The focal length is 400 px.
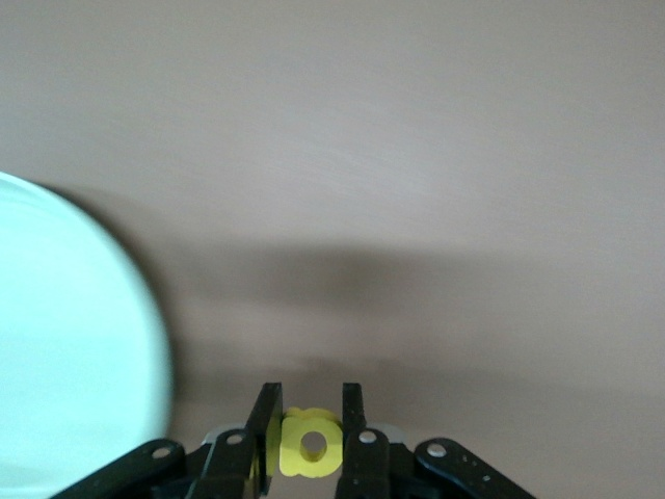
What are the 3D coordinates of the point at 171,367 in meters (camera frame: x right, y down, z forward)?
(-0.090, 0.062, 0.219)

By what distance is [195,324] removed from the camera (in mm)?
217

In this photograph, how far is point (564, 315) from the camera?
211 millimetres

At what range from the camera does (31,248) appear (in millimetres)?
209

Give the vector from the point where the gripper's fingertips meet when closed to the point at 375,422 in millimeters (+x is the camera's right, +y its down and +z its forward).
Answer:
(32, 30, 55)

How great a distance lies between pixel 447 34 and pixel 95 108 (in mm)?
185

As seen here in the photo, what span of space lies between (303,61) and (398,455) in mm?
182

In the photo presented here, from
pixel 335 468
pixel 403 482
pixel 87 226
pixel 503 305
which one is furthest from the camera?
pixel 503 305

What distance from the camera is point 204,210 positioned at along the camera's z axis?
21.1 cm

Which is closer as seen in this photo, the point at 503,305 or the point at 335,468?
the point at 335,468

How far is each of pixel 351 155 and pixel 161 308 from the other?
0.427 ft

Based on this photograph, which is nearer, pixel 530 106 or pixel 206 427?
pixel 530 106

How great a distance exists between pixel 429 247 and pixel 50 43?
22.3cm

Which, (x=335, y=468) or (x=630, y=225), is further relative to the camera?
(x=630, y=225)

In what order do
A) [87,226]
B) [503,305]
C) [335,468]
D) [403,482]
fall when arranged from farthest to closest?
[503,305] > [87,226] > [335,468] > [403,482]

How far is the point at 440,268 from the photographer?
0.691 feet

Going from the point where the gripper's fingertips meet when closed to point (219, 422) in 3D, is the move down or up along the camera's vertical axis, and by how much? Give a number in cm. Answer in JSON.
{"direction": "down", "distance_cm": 3.1}

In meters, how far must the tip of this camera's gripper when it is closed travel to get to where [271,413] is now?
0.029

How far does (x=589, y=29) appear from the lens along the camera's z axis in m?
0.198

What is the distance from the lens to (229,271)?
0.702 feet

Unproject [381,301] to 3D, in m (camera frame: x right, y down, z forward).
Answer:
(0.024, 0.025, 0.213)

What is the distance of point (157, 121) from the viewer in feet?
0.683

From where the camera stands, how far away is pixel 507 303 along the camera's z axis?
21.1 cm

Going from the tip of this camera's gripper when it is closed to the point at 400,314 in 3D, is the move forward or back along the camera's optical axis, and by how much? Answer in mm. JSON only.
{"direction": "forward", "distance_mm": 49}

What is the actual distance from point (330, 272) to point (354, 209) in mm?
35

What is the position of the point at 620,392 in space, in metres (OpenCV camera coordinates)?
(0.152, 0.074, 0.213)

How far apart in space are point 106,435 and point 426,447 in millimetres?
184
